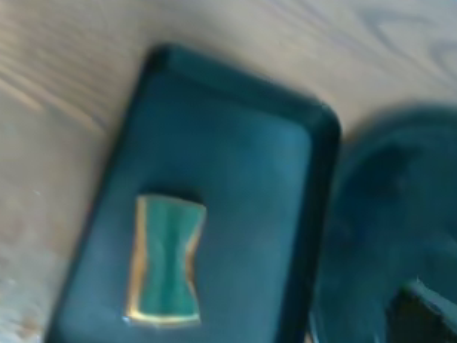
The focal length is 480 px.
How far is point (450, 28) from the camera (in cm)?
55.9
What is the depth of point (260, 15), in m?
0.49
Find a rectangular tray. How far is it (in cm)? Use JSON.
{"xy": [227, 141], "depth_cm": 43.9}
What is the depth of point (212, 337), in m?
0.38
